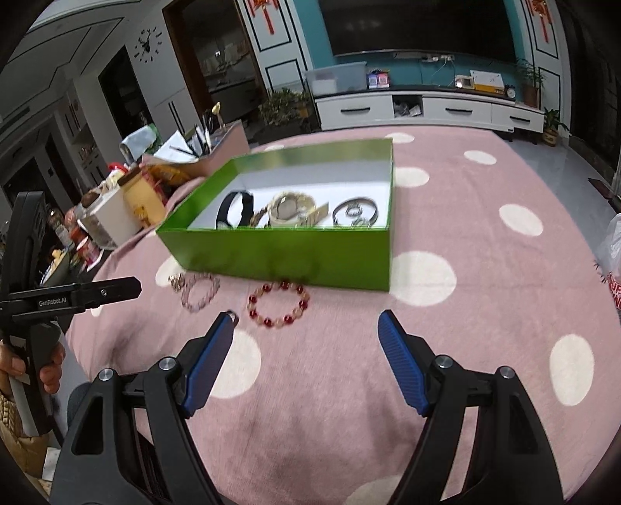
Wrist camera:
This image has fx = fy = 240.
Compare the depth of the surface at (467, 119) and the surface at (359, 242); which is closer to the camera? Answer in JSON.
Answer:
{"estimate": "surface at (359, 242)"}
The surface at (390, 281) is it farther from camera than the surface at (369, 81)? Answer in JSON.
Answer:
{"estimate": false}
Kindly provide the distance between the surface at (467, 119) and the surface at (369, 81). Give it in meters. Answer in JSON.
Answer:
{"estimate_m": 0.83}
what is distance between the surface at (270, 139) and the surface at (250, 111)
Give it in meters. Answer in JSON.
Answer:
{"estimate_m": 2.13}
what depth is the surface at (270, 139) at
Give it in meters. Answer in JSON.
Answer:
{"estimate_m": 1.76}
Compute the depth of the surface at (215, 79) in camera coordinates. Give it in meters. Answer in JSON.
Answer:
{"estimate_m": 2.98}
